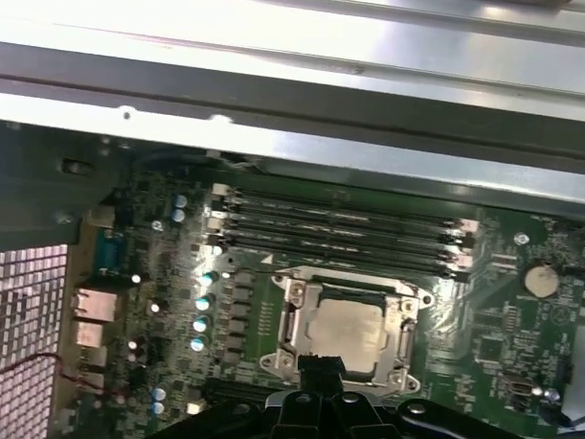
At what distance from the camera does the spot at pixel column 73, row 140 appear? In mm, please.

Roughly 160 mm

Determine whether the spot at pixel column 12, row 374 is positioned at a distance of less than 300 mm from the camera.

Yep

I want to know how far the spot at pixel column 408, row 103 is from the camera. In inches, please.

Roughly 3.5 in

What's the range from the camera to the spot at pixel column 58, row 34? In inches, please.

Roughly 10.5 in

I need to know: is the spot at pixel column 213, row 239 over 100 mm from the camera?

Yep

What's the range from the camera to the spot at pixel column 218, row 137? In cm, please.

Roughly 9.3 cm

